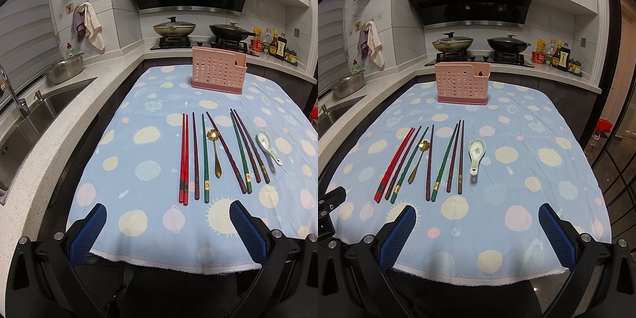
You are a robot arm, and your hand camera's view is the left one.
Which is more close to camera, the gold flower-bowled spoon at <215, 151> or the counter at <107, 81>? gold flower-bowled spoon
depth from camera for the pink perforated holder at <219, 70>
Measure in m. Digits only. 0.395
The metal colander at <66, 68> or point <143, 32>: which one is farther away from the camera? point <143, 32>
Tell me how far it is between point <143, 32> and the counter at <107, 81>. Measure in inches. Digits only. 42.3
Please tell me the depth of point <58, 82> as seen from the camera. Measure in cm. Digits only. 63.9
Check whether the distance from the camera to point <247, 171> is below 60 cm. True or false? True.
